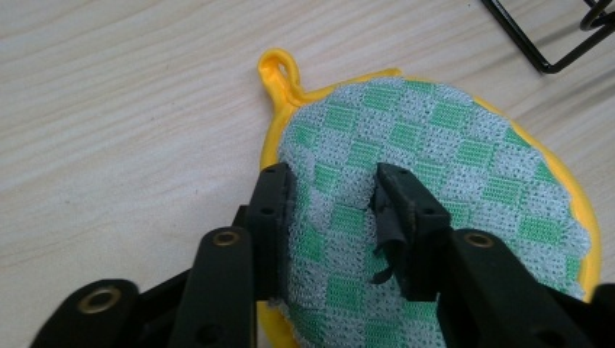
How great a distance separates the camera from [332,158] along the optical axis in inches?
3.76

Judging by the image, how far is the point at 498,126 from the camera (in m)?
0.108

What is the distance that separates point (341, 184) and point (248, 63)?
0.090 metres

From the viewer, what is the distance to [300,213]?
3.53 inches

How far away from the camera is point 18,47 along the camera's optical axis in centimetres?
14.9

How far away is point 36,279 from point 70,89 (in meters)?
0.083

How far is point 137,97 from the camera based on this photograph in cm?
14.3

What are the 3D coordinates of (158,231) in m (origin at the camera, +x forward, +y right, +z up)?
(0.126, -0.060, -0.023)

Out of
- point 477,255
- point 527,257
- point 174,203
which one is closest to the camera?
point 477,255

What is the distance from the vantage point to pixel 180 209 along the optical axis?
0.129 m

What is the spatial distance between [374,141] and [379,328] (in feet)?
0.193

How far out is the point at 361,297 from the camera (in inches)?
3.61

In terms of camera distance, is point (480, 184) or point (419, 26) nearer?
point (480, 184)

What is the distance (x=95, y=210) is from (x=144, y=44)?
8.2 cm

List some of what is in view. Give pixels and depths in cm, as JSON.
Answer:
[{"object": "round pot holder", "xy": [435, 181], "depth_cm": 9.7}, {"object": "pale wooden table", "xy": [131, 94], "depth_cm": 14.3}]

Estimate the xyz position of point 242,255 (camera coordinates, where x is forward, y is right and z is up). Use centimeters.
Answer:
(6.3, -1.3, -1.6)

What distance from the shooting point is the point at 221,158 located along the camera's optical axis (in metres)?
0.135

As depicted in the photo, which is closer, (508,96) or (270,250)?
(270,250)
